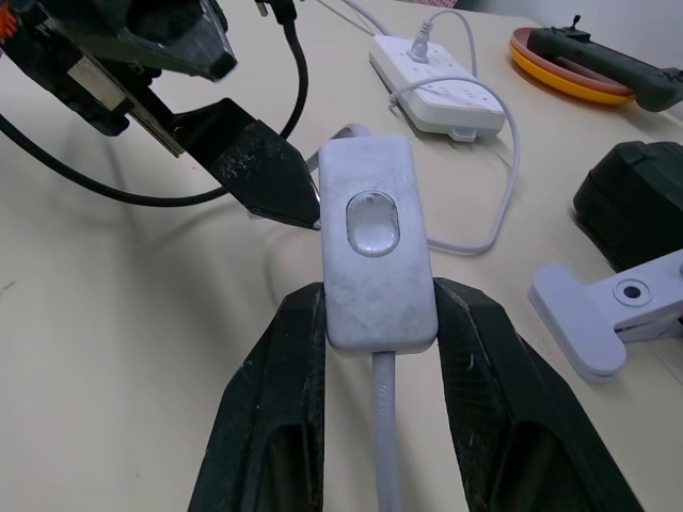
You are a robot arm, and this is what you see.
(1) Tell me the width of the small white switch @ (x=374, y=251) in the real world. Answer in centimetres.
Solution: 1.2
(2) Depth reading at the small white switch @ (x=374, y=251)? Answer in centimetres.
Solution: 9.6
